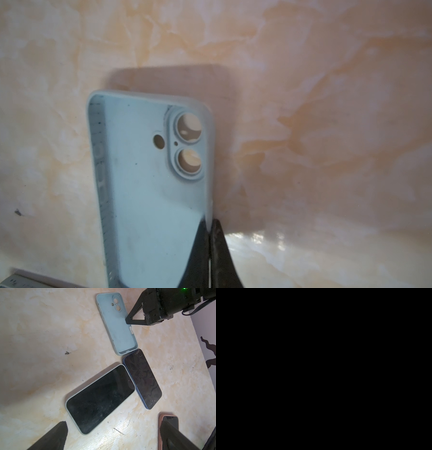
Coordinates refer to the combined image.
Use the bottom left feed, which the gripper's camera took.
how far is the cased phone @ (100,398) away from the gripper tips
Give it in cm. Estimated at 11.2 cm.
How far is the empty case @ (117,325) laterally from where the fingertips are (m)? 0.012 m to the right, roughly.
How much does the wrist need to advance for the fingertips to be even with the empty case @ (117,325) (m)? That'd be 0.222 m.
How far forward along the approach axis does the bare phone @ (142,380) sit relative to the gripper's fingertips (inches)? 6.4 in along the approach axis.
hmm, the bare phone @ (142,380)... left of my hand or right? Easy: right.
